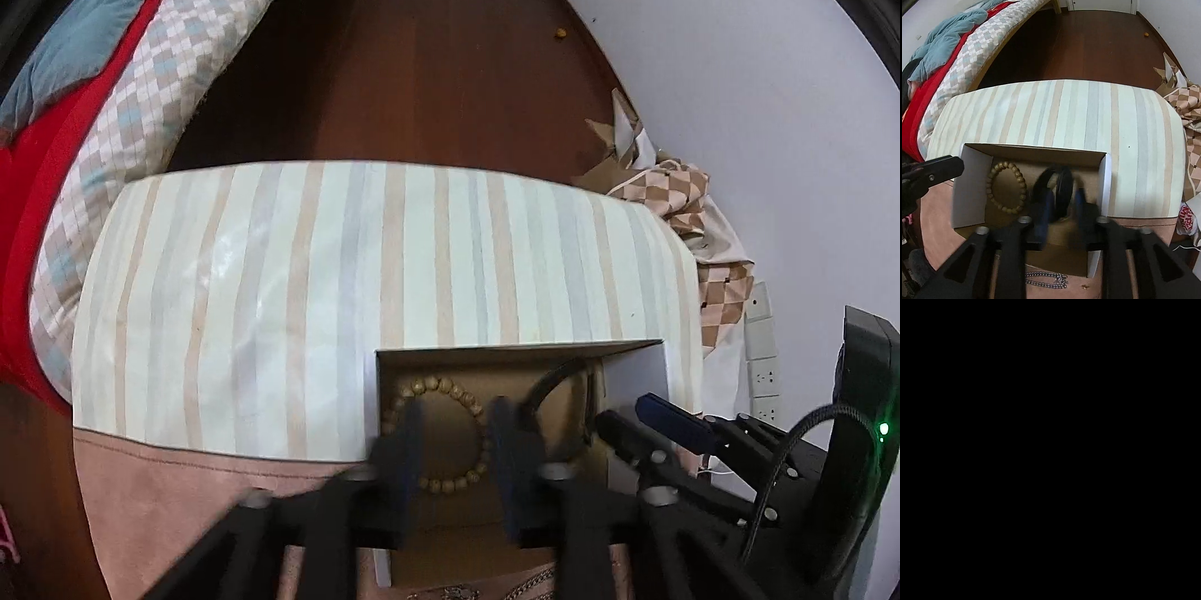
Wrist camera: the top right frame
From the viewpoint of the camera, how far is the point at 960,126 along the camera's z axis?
0.281 meters

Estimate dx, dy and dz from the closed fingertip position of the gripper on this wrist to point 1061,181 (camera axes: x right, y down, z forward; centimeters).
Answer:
(-0.1, -0.9, 2.2)

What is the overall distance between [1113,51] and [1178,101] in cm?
73.3

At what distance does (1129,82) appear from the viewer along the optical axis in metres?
0.708

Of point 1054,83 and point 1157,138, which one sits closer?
point 1157,138

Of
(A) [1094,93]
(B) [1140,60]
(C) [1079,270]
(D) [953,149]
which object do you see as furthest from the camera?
(B) [1140,60]

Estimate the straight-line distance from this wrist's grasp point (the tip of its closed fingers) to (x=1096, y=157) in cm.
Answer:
4.8

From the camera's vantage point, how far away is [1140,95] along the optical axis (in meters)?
0.191

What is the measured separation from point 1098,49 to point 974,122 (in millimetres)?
1048

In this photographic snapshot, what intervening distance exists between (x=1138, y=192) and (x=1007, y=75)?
1108 millimetres

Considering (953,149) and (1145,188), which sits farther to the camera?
(953,149)

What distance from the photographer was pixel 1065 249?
5.95 inches

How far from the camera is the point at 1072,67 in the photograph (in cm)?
83.2

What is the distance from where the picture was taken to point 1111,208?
16.2cm

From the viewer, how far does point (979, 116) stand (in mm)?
270

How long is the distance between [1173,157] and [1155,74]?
0.923 meters

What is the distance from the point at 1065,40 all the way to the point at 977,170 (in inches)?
50.10

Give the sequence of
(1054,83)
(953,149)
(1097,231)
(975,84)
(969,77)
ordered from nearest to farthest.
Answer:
(1097,231), (1054,83), (953,149), (969,77), (975,84)

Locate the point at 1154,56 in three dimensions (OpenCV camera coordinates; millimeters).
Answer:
(791, -765, 722)

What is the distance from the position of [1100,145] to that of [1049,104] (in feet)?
0.356

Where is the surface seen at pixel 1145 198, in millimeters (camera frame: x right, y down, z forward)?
(125, 65, 152)

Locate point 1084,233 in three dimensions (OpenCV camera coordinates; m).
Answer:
(0.019, 0.049, 0.072)

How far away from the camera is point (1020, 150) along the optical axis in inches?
5.96

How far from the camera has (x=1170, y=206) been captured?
135mm

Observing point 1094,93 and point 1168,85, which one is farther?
point 1168,85

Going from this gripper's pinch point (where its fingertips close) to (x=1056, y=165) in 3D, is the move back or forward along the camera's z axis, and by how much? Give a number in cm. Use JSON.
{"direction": "forward", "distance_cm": 6.6}

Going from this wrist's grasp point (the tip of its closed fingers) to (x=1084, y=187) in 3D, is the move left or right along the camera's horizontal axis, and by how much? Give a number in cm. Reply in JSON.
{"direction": "right", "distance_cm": 3.1}
